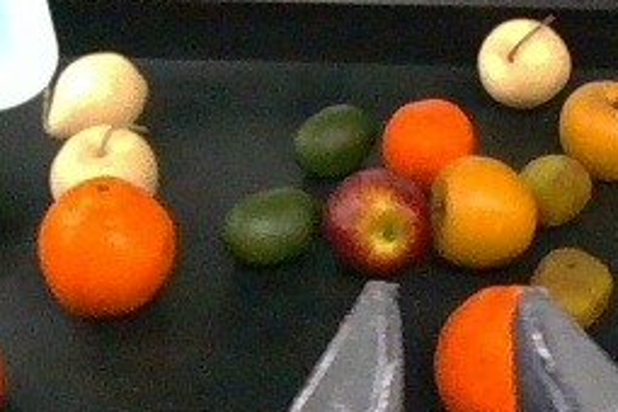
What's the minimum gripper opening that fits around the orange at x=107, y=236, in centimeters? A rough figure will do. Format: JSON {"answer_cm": 9}
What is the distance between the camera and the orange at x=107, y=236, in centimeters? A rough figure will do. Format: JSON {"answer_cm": 65}
